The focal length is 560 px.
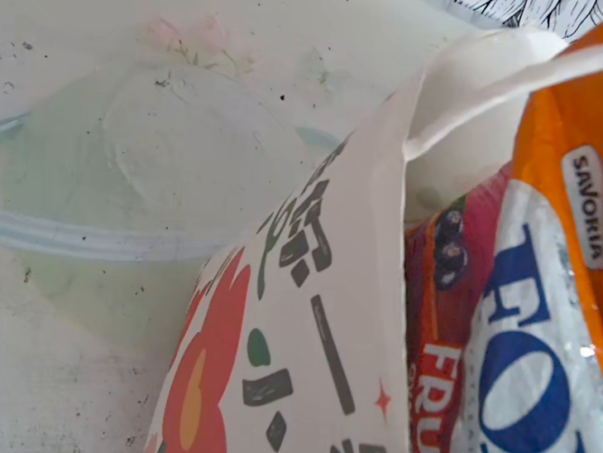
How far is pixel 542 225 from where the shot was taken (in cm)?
11.0

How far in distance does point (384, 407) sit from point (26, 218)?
0.31 m

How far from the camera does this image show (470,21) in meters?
0.58

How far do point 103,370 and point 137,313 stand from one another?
0.03m

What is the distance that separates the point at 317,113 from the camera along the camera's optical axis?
454mm

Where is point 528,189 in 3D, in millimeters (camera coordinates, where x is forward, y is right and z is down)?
(114, 49, -8)

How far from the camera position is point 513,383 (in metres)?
0.10

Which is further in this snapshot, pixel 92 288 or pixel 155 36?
pixel 155 36

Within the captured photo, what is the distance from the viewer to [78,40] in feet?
1.33

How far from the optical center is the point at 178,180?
1.301 ft

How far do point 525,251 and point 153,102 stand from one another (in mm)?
344

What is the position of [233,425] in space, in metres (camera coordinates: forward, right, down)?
(0.150, -0.015, 0.046)

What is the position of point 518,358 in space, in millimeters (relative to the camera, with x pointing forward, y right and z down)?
(104, 42, 24)

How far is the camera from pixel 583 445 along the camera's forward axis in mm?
96

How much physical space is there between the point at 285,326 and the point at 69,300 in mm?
250

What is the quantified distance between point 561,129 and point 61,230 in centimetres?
31.6

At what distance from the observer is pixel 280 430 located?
0.420 feet

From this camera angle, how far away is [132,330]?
0.35 metres

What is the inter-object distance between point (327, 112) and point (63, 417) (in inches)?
10.42
